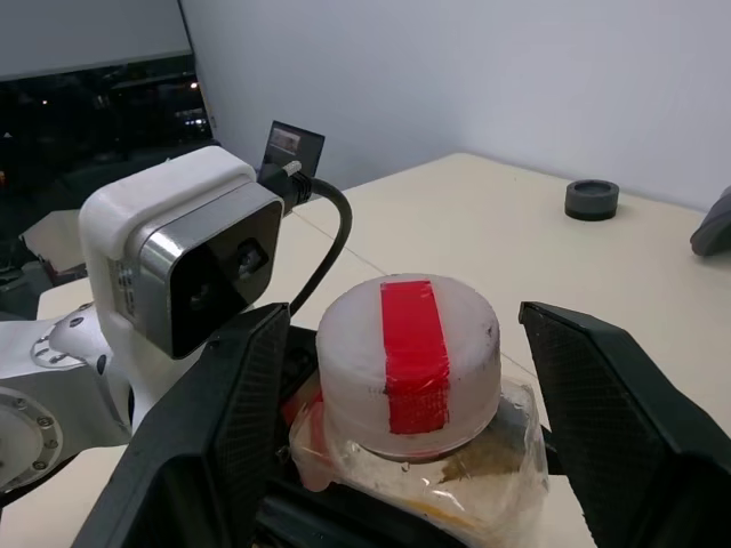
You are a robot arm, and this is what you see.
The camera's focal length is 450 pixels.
The depth of pixel column 265, row 222 is 121mm.
The distance from the camera to pixel column 512, row 480 is 93mm.
In the real scene, pixel column 265, row 222 and pixel column 512, row 480 are separated by 87mm, point to point.
Comparing pixel column 431, row 481 with pixel column 74, row 323, the object at greater depth is pixel column 74, row 323.
The depth of pixel column 452, row 419 is 85mm.
